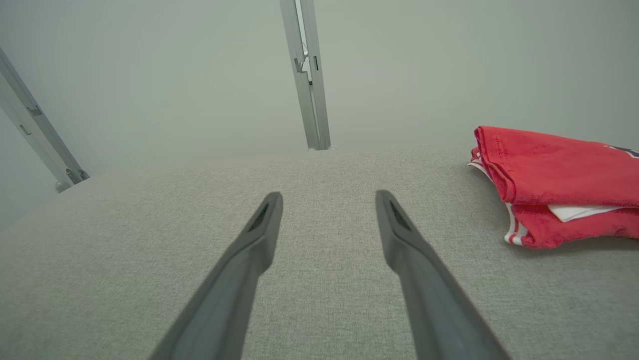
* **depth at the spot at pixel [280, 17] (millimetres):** 616
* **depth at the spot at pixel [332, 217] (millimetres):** 291
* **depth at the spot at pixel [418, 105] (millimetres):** 682
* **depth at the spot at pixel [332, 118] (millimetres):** 739
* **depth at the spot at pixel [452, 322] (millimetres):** 57
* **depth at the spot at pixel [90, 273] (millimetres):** 274
